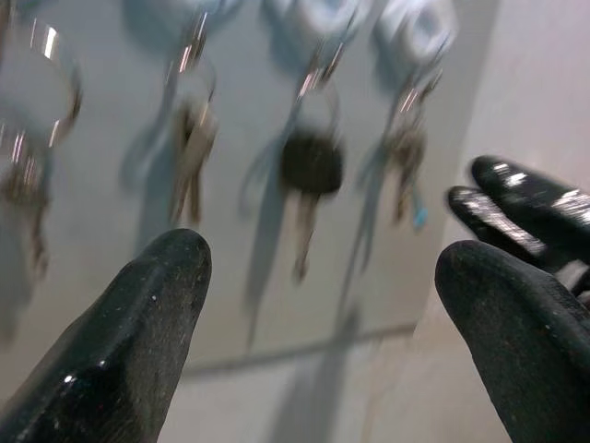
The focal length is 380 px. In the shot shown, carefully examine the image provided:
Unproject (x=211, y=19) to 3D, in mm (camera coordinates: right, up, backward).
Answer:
(-36, 80, -150)

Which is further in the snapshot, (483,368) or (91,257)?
(91,257)

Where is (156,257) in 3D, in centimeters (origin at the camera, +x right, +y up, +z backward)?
(-3.1, -0.8, -7.9)

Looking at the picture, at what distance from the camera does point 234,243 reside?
0.19m

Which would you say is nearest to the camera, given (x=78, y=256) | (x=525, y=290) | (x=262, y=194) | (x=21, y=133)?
(x=525, y=290)

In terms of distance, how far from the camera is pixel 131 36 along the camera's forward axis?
0.459 feet

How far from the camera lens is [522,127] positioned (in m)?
0.27

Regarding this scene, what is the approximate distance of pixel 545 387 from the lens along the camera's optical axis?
0.06 metres

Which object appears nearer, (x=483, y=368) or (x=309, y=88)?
(x=483, y=368)

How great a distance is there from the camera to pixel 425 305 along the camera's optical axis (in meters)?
0.28

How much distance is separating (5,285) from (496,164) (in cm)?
21.6

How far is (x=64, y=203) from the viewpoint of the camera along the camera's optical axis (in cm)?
14.9

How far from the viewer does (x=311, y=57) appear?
0.572 feet

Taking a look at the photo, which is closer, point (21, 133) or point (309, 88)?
point (21, 133)

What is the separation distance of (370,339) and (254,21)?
0.687 ft

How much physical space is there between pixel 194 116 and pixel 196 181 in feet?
0.09

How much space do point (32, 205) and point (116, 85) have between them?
5.5 centimetres

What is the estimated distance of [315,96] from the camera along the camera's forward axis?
7.17 inches

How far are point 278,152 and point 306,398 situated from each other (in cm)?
17.0

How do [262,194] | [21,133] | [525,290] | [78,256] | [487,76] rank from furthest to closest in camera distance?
1. [487,76]
2. [262,194]
3. [78,256]
4. [21,133]
5. [525,290]

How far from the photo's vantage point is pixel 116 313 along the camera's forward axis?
0.204 feet

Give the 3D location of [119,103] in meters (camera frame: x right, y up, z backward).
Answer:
(-0.071, 0.045, -0.146)

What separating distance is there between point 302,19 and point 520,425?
0.16 meters
